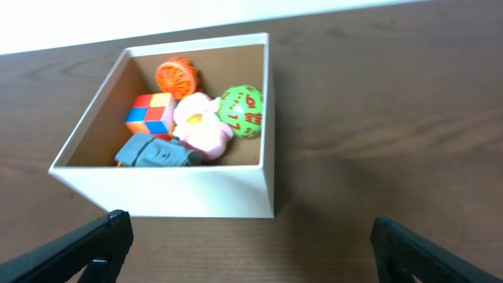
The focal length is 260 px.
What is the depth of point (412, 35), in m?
0.414
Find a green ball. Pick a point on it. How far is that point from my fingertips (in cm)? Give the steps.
Where the fingertips would meet: at (248, 234), depth ≈ 9.5 cm
Green ball: at (241, 99), depth ≈ 28.9 cm
Ahead = object depth - fingertip depth = 28.9 - 9.5 = 19.4 cm
Right of the fingertips ≈ -0.8 cm
Down from the fingertips ≈ -8.1 cm
Straight-line distance = √(ahead² + right² + down²) = √(19.4² + (-0.8)² + (-8.1)²) = 21.0 cm
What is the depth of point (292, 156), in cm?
30.8
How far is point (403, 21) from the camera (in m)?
0.442
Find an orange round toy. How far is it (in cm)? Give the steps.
Location: (177, 75)
Opposite edges: (160, 89), (194, 67)
Size in the image = √((194 - 160)² + (89 - 67)²) = 40 px
Real size ≈ 5.3 cm
Depth = focal length × real size / size in the image = 260 × 5.3 / 40 = 34.5 cm
